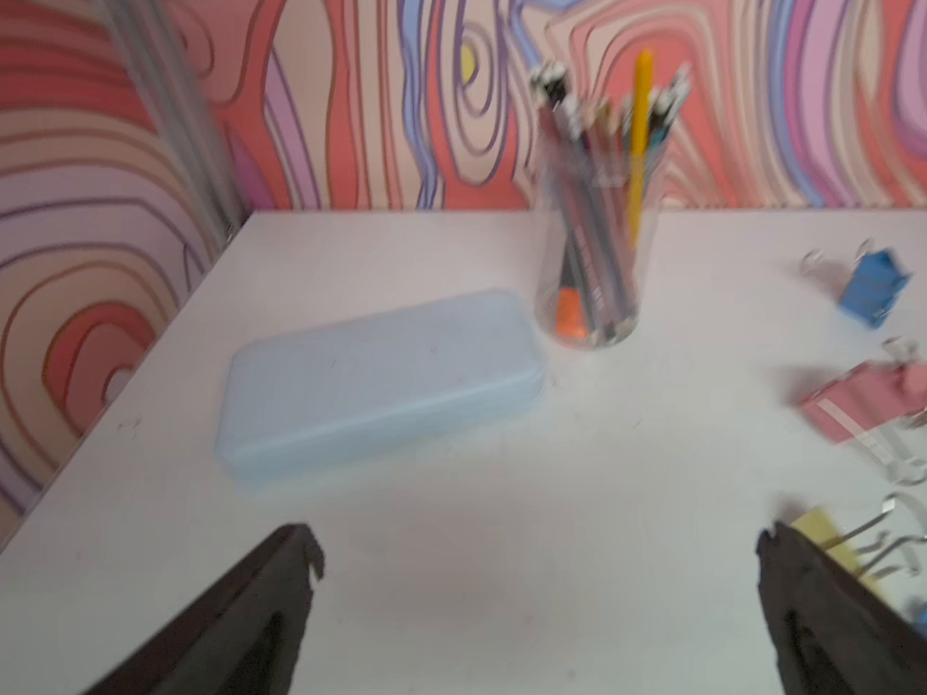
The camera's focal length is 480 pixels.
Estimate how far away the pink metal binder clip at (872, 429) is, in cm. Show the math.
Actual span ≈ 7.3 cm
Edges: (841, 377), (906, 484)
Span in pixels = √((906 - 841)² + (484 - 377)²) = 125 px
Depth = focal length × actual span / span in pixels = 480 × 7.3 / 125 = 28.0 cm
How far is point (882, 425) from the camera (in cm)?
31.5
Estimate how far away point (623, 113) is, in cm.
25.8
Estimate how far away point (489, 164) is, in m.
0.50
